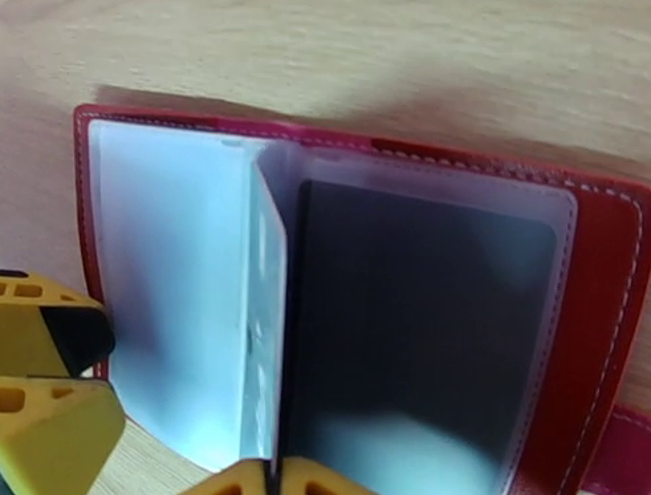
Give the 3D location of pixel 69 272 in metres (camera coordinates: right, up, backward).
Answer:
(-0.093, -0.010, -0.190)

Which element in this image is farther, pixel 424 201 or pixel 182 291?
pixel 182 291

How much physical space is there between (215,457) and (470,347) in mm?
87

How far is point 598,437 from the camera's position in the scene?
9.1 centimetres

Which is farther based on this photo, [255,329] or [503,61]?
[255,329]

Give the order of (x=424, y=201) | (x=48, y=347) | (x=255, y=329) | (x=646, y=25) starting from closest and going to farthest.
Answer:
(x=646, y=25) < (x=424, y=201) < (x=255, y=329) < (x=48, y=347)

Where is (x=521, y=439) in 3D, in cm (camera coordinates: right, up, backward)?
(3.9, -3.8, -9.9)

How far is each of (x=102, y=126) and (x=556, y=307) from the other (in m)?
0.13

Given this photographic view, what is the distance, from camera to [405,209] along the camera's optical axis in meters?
0.11

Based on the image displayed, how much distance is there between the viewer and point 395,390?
0.11 metres

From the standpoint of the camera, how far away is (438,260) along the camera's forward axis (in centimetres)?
10.4

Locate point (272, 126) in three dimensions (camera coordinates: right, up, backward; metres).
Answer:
(-0.012, 0.027, -0.124)

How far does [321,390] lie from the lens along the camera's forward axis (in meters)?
0.13

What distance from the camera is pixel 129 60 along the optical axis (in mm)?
151

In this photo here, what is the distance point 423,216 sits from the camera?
0.10 m

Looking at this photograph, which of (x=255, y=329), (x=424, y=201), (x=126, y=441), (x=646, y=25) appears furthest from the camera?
(x=126, y=441)

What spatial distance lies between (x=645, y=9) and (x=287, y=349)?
10.5cm

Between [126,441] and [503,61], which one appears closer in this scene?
[503,61]

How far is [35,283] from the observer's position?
168mm

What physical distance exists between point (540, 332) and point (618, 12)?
0.06m

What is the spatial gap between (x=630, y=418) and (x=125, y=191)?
13.8cm

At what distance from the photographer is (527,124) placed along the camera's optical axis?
0.10 meters

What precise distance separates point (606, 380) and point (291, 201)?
7.5cm
